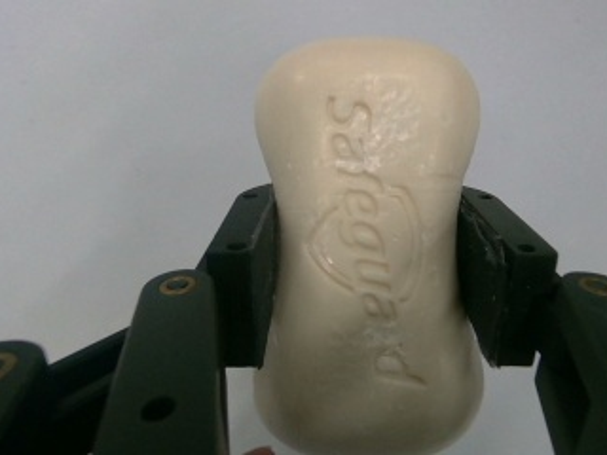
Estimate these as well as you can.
1. Find the distance between the bar located at column 372, row 256 and the camera. No need to be exact.
7 centimetres.
2. If I'm looking through this camera, how far away is pixel column 312, row 328? No need to be exact.
8 centimetres.
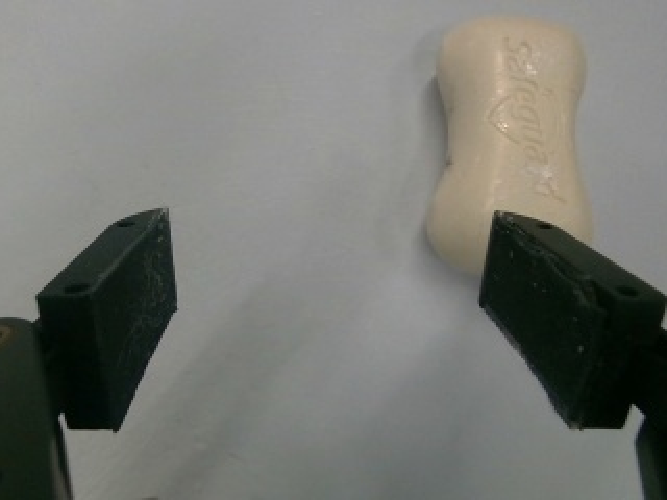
3. Find the distance between pixel column 455, row 459 and the camera. No need to be exact.
15 centimetres.
4. If I'm looking through this camera, how far away is pixel column 315, row 465? No need to be exact.
14 centimetres.
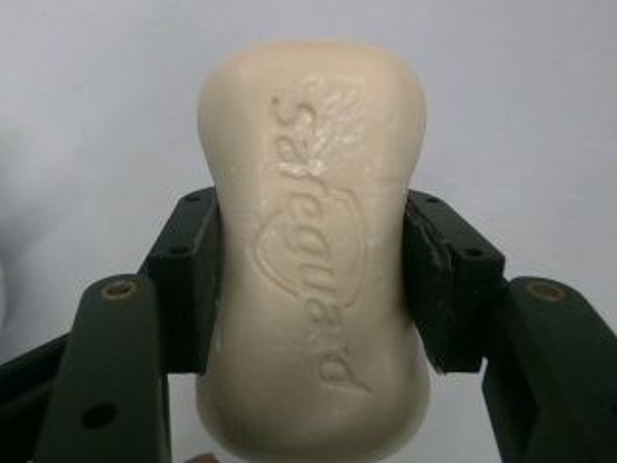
5. Find the distance between pixel column 49, row 195 and the camera. No need to be exact.
19 centimetres.
6. If I'm looking through this camera, how far away is pixel column 24, row 419? No need to be exact.
6 centimetres.
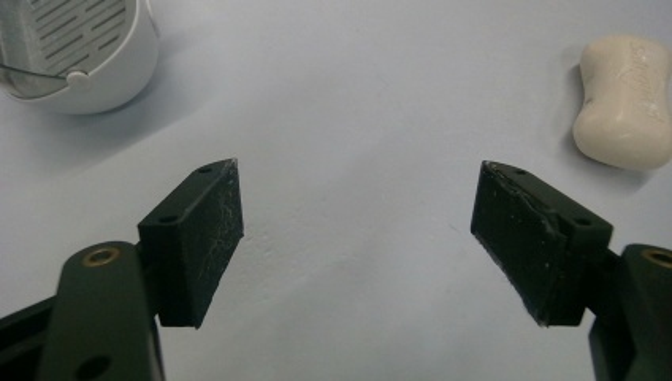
7. Find the distance between pixel column 397, row 37 and the camera. No need to be exact.
25 centimetres.
8. If I'm looking through this camera, how far away is the white soap dish located at column 75, row 50? No need to be exact.
19 centimetres.
